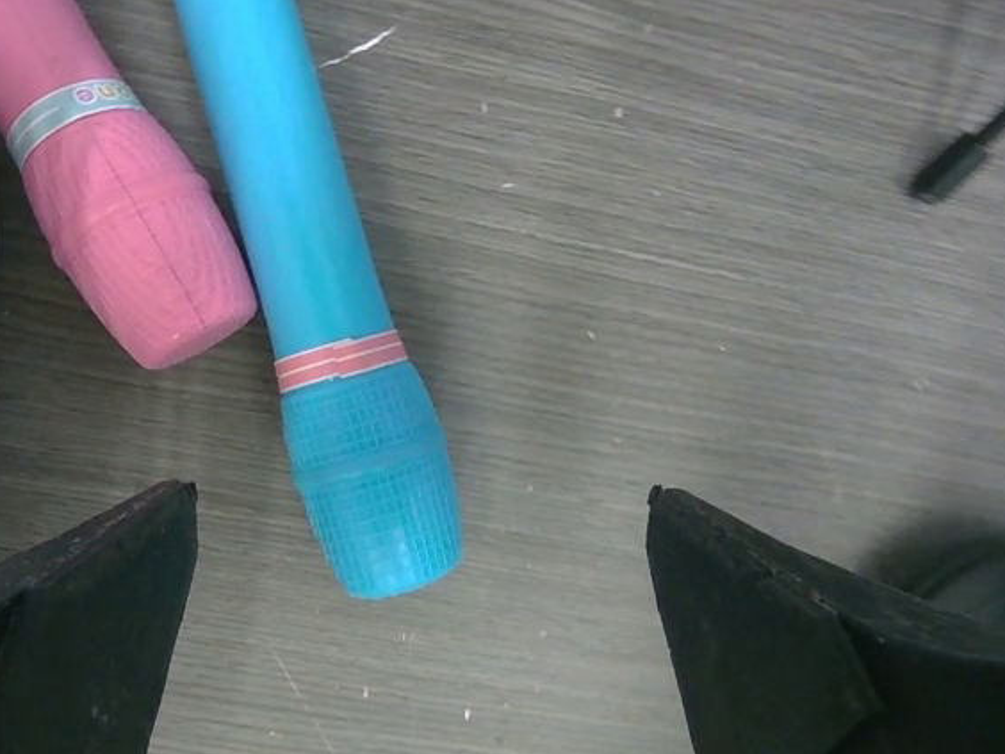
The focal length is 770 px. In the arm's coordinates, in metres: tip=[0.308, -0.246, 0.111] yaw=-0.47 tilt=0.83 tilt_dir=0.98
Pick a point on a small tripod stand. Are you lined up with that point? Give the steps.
Small tripod stand: pixel (954, 163)
Going straight down, the gripper lands at: (397, 475)
Offset right in the image ≈ 0.177 m
Offset up in the image ≈ 0.093 m
Image right, in the arm's axes = (cos(yaw), sin(yaw)) = (cos(-0.47), sin(-0.47)) = (0.892, -0.453)
Image up, in the arm's axes = (-sin(yaw), cos(yaw)) = (0.453, 0.892)
Move = offset right × image right + offset up × image up = 0.177 × (0.892, -0.453) + 0.093 × (0.453, 0.892) = (0.200, 0.003) m
Target = tip + move = (0.308, -0.246) + (0.200, 0.003) = (0.508, -0.243) m
Length of the move = √(0.200² + 0.003²) = 0.200 m
Lined up (within 0.02 m)? 0.200 ≥ 0.02, so no
